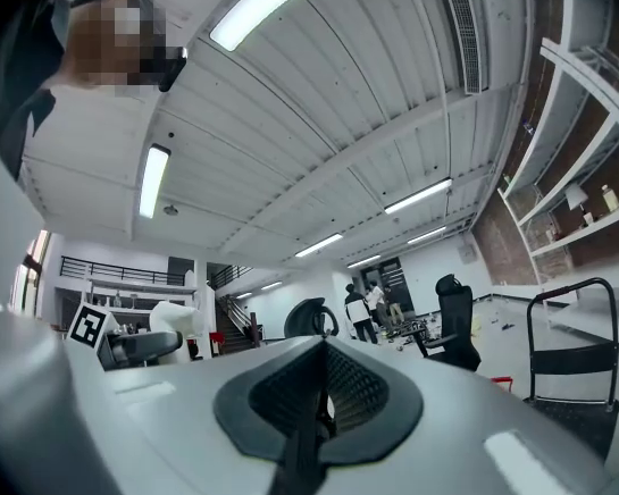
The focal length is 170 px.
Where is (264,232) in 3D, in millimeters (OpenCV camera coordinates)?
(-891, -301, 3318)

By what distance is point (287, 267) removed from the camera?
4994mm

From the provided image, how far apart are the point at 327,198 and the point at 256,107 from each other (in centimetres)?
171.6

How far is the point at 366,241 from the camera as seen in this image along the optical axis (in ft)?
15.194

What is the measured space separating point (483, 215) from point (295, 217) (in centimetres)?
470.9

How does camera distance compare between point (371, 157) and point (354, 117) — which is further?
point (371, 157)

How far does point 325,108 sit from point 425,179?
2.174 meters

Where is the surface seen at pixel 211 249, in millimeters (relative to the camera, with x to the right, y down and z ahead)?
(-2145, 30, 3536)

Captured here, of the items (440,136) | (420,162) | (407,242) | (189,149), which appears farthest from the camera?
(407,242)

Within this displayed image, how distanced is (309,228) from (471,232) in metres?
5.051

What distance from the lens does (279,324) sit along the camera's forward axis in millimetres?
5277

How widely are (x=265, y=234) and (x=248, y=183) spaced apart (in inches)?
55.25

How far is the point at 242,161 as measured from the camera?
182.9 cm

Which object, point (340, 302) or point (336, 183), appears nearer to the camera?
point (336, 183)

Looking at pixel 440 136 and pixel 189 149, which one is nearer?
pixel 189 149

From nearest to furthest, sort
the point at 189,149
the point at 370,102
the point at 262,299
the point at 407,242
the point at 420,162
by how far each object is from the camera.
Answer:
1. the point at 370,102
2. the point at 189,149
3. the point at 420,162
4. the point at 407,242
5. the point at 262,299

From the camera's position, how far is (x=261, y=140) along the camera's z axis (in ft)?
5.361

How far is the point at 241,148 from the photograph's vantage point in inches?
65.45

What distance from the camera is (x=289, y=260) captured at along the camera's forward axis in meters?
5.059

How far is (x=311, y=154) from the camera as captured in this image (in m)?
1.922

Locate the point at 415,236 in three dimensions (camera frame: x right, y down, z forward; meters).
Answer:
(2.961, -0.319, 4.272)

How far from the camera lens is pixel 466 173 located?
2.326 meters

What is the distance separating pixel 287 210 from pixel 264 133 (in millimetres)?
1421
